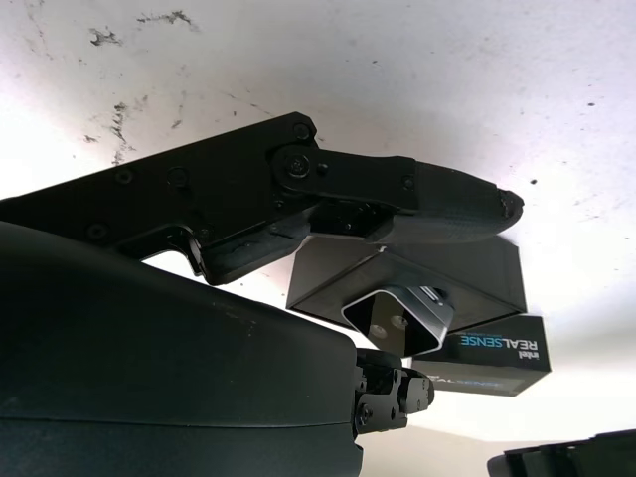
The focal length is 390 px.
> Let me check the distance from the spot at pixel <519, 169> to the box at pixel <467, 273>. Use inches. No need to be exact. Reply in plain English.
About 2 inches.
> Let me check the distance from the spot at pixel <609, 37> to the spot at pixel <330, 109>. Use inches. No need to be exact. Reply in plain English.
About 3 inches.
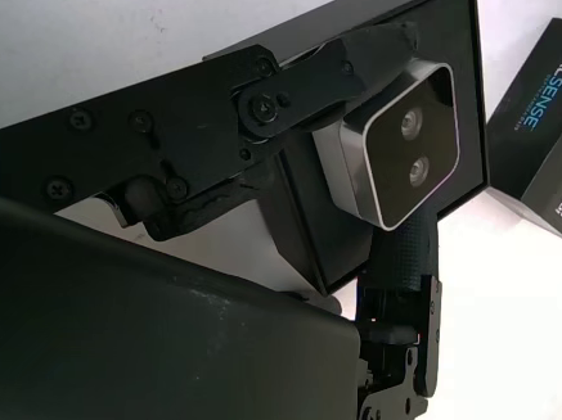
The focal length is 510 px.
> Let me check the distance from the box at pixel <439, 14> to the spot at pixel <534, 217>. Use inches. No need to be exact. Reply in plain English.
About 6 inches.
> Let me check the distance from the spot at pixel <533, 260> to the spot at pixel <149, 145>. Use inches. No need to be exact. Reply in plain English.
About 13 inches.
